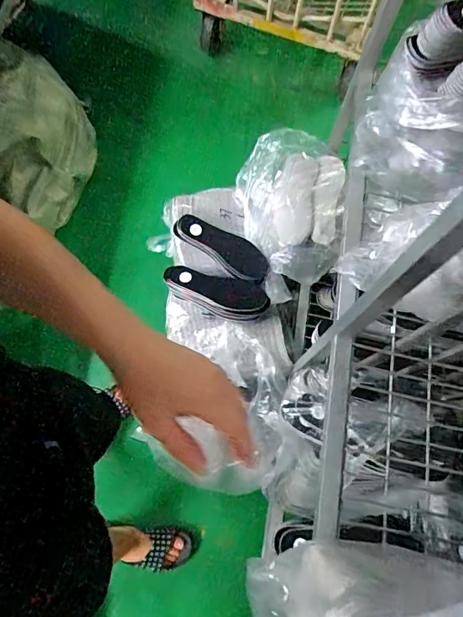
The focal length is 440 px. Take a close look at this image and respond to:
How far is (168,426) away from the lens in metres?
0.317

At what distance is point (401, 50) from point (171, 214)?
1.969 feet

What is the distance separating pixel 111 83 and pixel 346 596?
71.17 inches

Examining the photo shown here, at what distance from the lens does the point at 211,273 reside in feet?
3.462

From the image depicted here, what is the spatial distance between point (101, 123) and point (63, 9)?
0.427m

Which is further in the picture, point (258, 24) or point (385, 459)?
point (258, 24)

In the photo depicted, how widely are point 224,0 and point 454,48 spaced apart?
0.984 metres

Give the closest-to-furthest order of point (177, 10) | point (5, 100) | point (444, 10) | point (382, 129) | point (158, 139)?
1. point (444, 10)
2. point (382, 129)
3. point (5, 100)
4. point (177, 10)
5. point (158, 139)

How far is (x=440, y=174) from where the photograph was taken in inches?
25.44

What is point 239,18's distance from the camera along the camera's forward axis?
132.4 cm

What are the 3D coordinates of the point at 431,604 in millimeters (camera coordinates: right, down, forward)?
(208, 308, 473)

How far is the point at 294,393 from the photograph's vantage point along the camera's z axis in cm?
82.6

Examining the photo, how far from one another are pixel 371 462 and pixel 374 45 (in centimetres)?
111.6

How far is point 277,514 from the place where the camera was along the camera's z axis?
3.030ft

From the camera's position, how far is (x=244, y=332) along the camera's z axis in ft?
3.183

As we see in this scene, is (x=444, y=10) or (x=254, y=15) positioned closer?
(x=444, y=10)

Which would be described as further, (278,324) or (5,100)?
(5,100)

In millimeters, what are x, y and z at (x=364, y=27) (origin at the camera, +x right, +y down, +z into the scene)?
(377, -799, 1224)

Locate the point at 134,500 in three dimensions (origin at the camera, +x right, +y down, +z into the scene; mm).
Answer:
(-252, 495, 1139)

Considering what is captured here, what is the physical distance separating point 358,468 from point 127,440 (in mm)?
599

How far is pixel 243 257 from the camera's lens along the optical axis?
1.030m

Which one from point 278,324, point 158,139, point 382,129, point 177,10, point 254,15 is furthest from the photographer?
point 158,139

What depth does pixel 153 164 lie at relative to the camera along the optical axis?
1.834 metres
